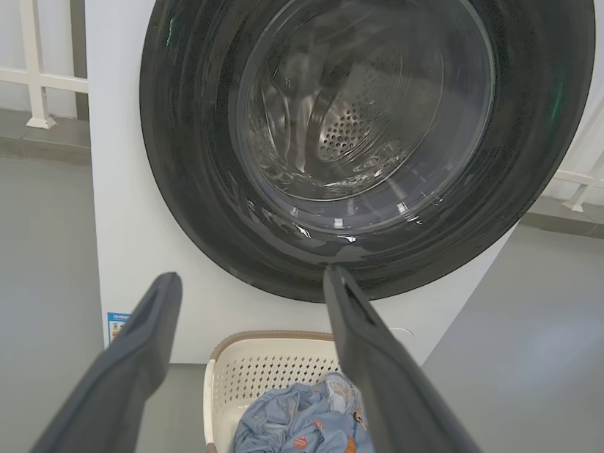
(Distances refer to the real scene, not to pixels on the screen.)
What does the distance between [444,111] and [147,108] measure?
0.343m

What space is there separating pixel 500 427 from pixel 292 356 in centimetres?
40.6

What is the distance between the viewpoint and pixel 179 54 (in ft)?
1.012

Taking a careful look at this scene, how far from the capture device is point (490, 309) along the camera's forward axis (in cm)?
98.9

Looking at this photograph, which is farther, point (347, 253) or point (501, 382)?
point (501, 382)

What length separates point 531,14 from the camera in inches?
14.14

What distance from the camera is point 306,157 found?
0.475 m

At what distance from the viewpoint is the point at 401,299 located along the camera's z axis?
0.597 meters

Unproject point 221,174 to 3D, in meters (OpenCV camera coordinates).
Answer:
(-0.090, -0.056, 0.395)

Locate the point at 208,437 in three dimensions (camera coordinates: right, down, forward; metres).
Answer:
(-0.099, 0.225, 0.382)

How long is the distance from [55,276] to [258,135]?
0.548 metres

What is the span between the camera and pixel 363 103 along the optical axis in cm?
45.2

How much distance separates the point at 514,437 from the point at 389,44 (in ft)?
2.232

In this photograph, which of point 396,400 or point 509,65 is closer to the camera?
point 396,400

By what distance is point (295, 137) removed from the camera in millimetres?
455

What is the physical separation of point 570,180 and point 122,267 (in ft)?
5.953

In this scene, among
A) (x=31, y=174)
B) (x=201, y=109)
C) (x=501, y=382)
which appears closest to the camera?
(x=201, y=109)

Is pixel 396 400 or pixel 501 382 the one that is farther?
pixel 501 382

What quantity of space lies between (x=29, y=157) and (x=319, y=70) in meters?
1.018

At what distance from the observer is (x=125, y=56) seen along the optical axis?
31.6 cm

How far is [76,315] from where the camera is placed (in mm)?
618

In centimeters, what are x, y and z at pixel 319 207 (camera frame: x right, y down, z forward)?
(2.3, -2.5, 50.3)

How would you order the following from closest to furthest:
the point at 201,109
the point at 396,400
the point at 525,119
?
the point at 396,400 → the point at 201,109 → the point at 525,119
